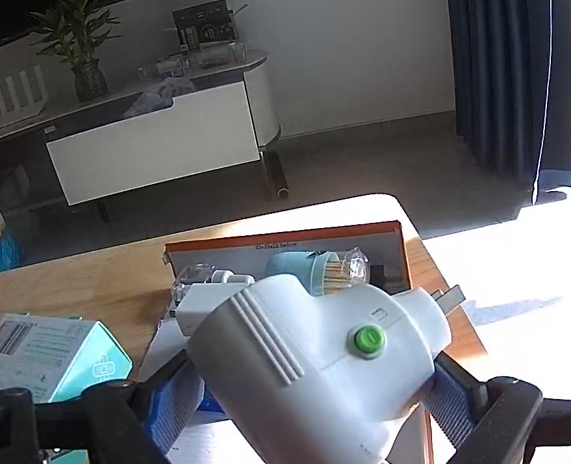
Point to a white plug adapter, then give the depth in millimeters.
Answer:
(325, 372), 98 millimeters

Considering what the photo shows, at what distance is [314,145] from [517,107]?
2.585 feet

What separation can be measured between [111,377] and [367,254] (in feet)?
0.94

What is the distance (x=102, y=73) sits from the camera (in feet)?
5.17

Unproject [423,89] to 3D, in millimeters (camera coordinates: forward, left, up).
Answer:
(1699, -509, 532)

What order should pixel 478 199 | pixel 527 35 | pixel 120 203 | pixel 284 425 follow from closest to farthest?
1. pixel 284 425
2. pixel 527 35
3. pixel 478 199
4. pixel 120 203

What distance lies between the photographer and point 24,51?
1.49m

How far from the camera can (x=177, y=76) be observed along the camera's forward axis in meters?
1.35

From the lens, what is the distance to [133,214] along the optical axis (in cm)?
162.9

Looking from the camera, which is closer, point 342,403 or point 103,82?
point 342,403

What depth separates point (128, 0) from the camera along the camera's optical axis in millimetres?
1472

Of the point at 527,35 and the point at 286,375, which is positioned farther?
the point at 527,35

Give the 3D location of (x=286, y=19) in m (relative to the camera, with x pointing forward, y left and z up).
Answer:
(1.554, 0.003, 0.726)

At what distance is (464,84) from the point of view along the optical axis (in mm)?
1534

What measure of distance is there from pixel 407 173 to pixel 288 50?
1.951 feet

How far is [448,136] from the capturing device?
1703mm

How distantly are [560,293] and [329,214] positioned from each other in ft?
2.12

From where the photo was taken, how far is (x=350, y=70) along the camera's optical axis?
1657mm
